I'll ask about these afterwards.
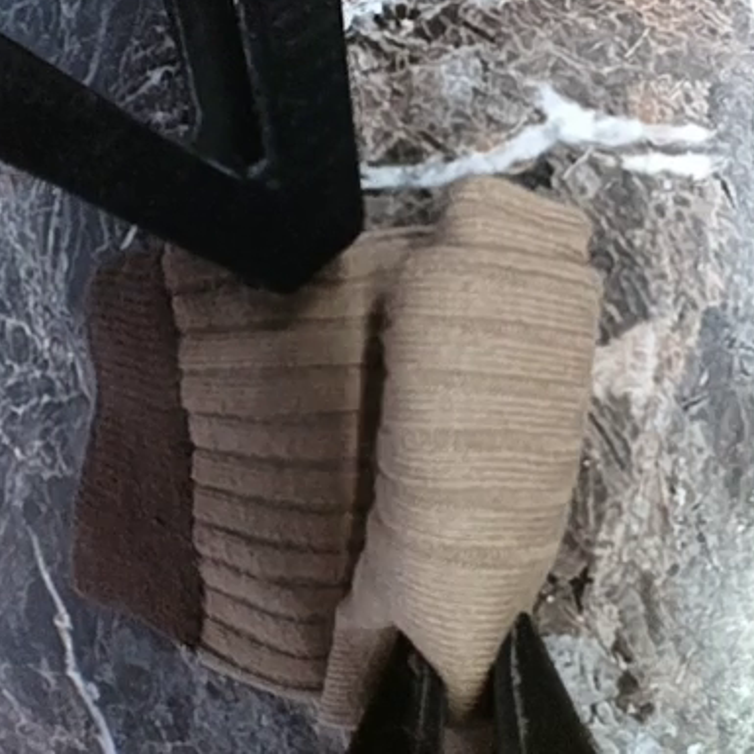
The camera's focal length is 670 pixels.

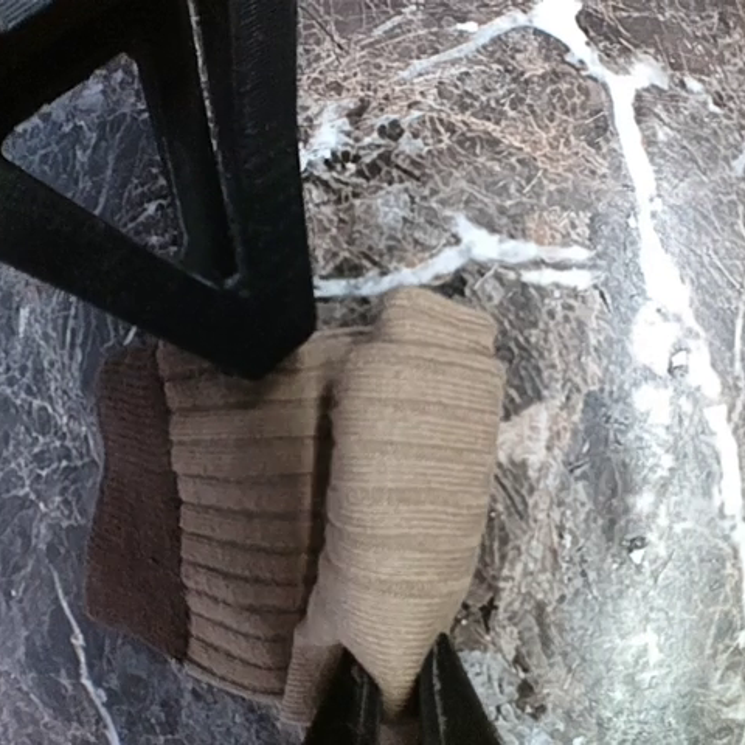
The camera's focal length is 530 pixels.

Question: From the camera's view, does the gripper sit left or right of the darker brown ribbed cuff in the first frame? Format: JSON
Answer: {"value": "right"}

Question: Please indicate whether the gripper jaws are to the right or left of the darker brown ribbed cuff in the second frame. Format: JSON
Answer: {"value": "right"}

